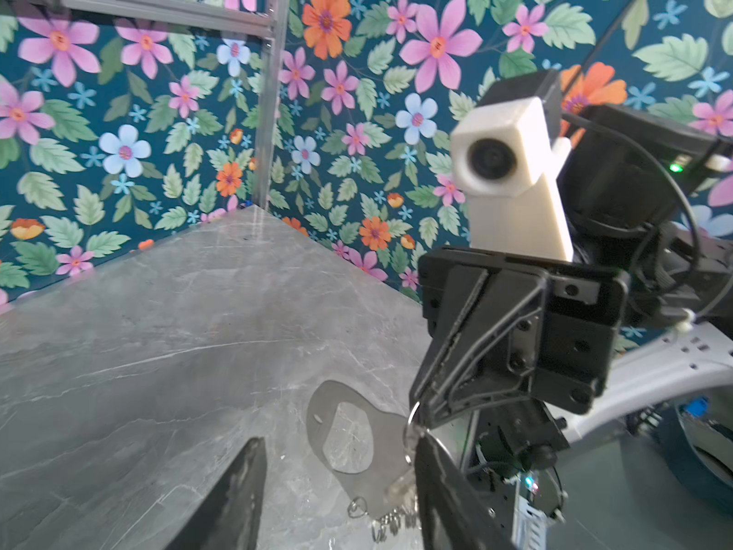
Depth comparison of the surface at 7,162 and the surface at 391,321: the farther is the surface at 391,321.
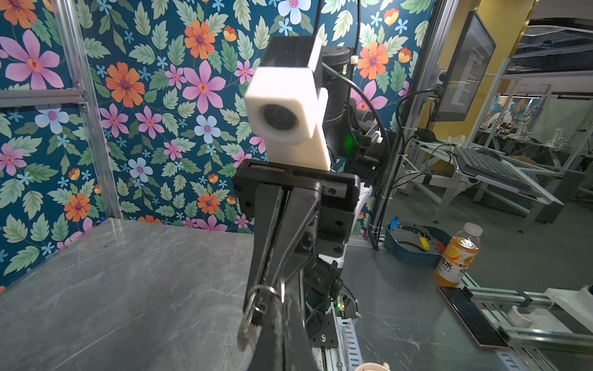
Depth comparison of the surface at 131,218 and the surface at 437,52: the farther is the surface at 131,218.
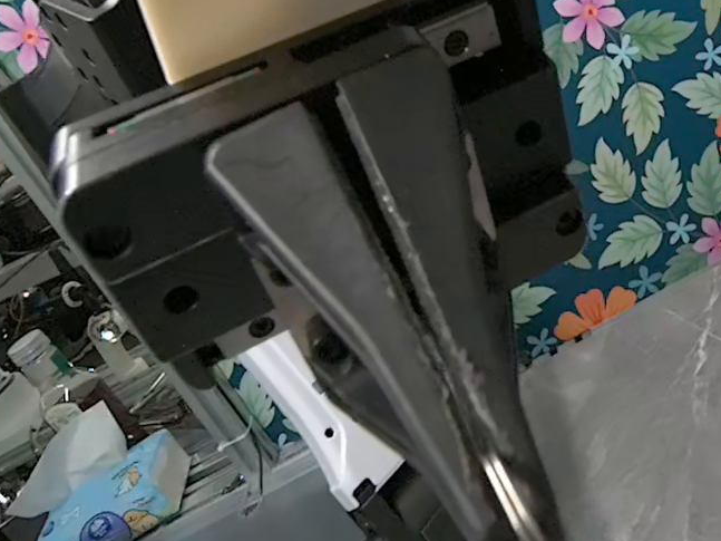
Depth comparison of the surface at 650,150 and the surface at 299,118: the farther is the surface at 650,150.
